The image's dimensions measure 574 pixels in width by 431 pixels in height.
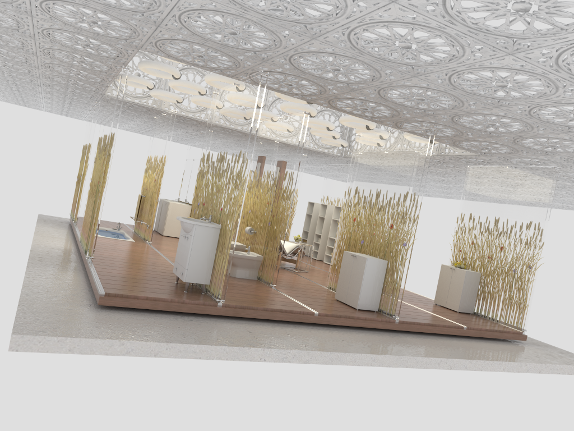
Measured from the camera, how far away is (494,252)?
330 inches

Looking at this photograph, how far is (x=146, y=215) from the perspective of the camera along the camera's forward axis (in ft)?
32.7

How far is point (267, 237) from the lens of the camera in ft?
25.0

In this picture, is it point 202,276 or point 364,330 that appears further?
point 364,330

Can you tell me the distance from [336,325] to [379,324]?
57 centimetres

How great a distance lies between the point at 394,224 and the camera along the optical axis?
6920 millimetres

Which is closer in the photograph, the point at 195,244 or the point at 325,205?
the point at 195,244

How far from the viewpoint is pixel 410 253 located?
6648 mm

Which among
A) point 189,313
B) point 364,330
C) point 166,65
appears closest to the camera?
point 189,313

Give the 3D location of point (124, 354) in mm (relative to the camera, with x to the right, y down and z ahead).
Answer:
(-1361, 1164, 4154)

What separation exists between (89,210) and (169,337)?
11.6ft

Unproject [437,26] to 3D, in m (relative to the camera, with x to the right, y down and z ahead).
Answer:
(1.18, -1.48, 3.89)

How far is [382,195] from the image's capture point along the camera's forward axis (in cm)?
729

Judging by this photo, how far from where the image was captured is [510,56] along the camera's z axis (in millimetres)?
4181

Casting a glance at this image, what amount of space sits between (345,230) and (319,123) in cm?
309

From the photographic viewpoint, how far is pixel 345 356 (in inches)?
202

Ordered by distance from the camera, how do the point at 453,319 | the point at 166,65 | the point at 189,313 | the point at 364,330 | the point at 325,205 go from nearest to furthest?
the point at 189,313 → the point at 364,330 → the point at 453,319 → the point at 166,65 → the point at 325,205

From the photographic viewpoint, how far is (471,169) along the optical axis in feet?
30.1

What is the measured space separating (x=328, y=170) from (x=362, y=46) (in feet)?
30.2

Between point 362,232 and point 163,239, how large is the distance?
492 cm

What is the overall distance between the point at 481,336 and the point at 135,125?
39.7ft

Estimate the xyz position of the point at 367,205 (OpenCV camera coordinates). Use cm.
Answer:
(123, -15, 758)

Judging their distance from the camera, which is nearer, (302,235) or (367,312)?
(367,312)
